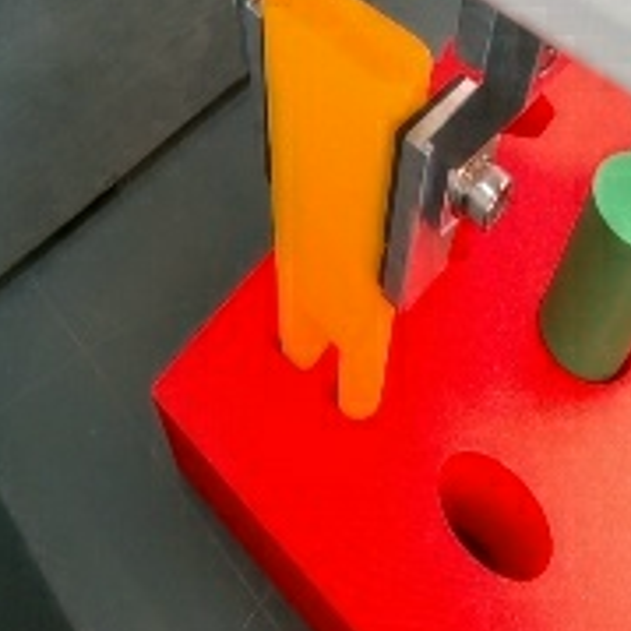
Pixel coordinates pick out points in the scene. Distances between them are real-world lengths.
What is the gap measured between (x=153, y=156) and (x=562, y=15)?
0.923ft

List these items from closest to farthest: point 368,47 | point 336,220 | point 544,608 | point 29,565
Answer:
point 368,47 → point 336,220 → point 544,608 → point 29,565

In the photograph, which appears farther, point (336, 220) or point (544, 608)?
point (544, 608)

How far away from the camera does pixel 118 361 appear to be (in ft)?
0.845

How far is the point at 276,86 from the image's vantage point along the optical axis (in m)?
0.129

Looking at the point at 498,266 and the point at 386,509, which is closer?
the point at 386,509

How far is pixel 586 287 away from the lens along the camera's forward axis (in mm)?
179

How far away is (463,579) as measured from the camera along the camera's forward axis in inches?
6.55

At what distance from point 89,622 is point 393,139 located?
180 millimetres

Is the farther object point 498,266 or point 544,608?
point 498,266

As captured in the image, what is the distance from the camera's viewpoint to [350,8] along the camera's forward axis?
118 millimetres

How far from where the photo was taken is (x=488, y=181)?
0.106 metres

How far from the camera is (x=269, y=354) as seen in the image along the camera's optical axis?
0.202m

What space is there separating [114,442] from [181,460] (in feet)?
0.140

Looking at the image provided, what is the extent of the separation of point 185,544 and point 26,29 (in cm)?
20.5

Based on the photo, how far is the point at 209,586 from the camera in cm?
21.3

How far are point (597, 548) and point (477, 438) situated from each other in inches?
1.70

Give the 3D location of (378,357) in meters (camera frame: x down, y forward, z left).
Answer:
(0.010, 0.166, -0.019)

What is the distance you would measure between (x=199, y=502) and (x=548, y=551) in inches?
5.24

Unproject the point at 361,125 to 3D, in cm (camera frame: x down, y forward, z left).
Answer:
(-3.0, 11.6, -1.0)

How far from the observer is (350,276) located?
5.68 inches

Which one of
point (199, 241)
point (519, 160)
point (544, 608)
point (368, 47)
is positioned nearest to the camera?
point (368, 47)

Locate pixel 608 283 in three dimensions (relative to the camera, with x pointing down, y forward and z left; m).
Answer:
(-0.007, 0.172, -0.091)
